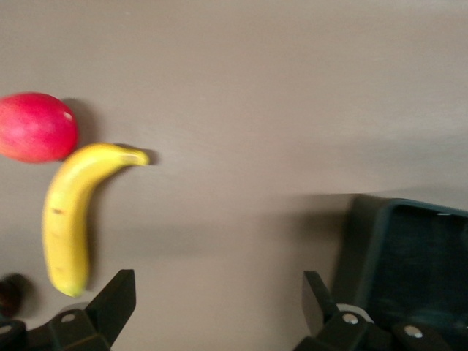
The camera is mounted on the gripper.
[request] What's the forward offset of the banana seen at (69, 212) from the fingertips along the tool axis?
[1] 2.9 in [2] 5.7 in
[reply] 2
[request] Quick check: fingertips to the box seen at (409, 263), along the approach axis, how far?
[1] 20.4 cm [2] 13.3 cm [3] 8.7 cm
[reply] 2
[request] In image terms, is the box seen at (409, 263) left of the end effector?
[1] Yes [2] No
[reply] 2
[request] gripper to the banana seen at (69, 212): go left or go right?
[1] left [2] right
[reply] 1
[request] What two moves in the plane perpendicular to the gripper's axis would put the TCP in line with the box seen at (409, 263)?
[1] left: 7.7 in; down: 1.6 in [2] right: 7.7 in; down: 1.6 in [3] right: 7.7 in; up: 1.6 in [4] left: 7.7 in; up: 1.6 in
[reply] 2
